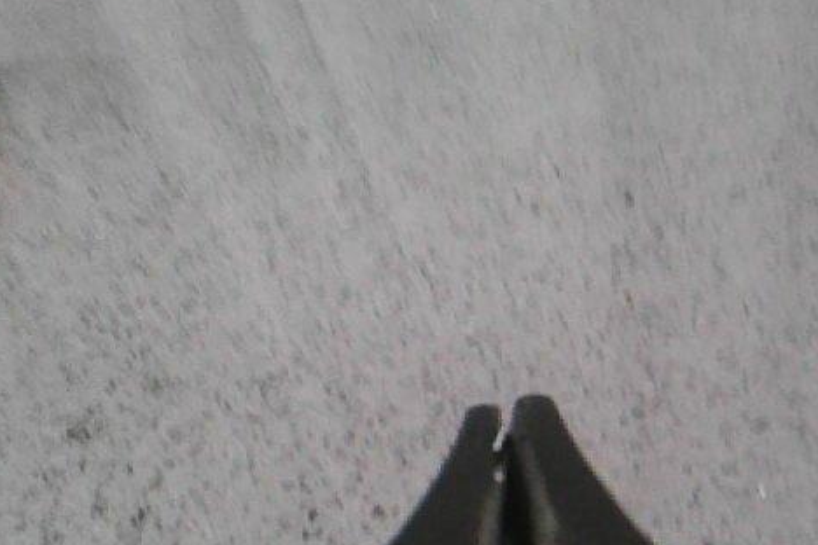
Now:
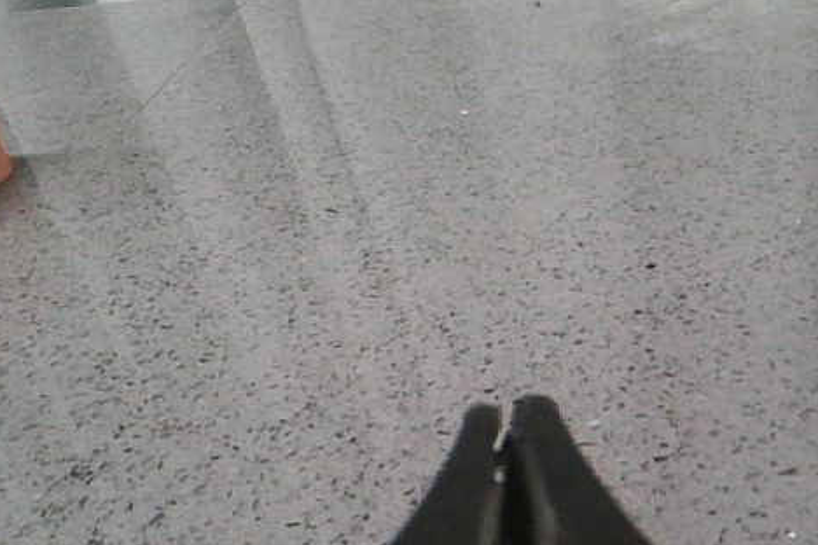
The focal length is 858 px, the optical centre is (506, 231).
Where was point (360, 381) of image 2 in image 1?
[345, 331]
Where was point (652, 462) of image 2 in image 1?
[631, 416]
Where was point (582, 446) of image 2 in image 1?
[563, 399]
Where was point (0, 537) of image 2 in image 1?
[6, 502]
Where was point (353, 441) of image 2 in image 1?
[342, 396]
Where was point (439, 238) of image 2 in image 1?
[415, 165]
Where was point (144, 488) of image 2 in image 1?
[141, 449]
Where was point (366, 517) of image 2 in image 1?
[358, 478]
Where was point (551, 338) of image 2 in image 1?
[531, 281]
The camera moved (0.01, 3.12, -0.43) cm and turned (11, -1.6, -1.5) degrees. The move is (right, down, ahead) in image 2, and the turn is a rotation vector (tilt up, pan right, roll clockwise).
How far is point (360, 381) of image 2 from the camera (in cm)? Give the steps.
Same point in image 1: (345, 331)
Lens distortion: small
Without the rotation = (345, 331) rotated by (-11, 1.6, 1.5) degrees = (359, 499)
Disparity in y = 499 - 381 = 118 px
Pixels from centre = 499 - 231 = 268 px
Depth = (focal length * move down - pixels from centre * move ahead) / disparity = (858 * 3.12 - 268 * (-0.43)) / 118 = (2676.96 - (-115.24)) / 118 = 2792.2 / 118 = 23.7 cm
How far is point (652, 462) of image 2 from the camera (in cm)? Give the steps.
Same point in image 1: (631, 416)
Lens distortion: small
Without the rotation = (631, 416) rotated by (-11, 1.6, 1.5) degrees = (657, 603)
Disparity in y = 603 - 462 = 141 px
Pixels from centre = 603 - 231 = 372 px
Depth = (focal length * move down - pixels from centre * move ahead) / disparity = (858 * 3.12 - 372 * (-0.43)) / 141 = (2676.96 - (-159.96)) / 141 = 2836.92 / 141 = 20.1 cm
